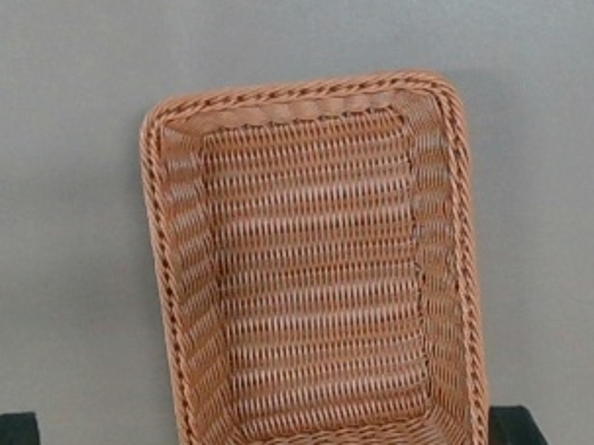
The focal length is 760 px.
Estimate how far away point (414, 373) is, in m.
0.648
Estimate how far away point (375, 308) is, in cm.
64.2
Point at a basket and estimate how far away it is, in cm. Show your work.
Pixel: (308, 206)
Edge pixels: (164, 309), (474, 277)
Apparent size = sqrt((474 - 164)^2 + (309 - 277)^2) = 312 px
True size: about 23.9 cm
Depth = focal length * true size / apparent size = 760 * 23.9 / 312 = 58.2 cm
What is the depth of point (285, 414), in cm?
65.5
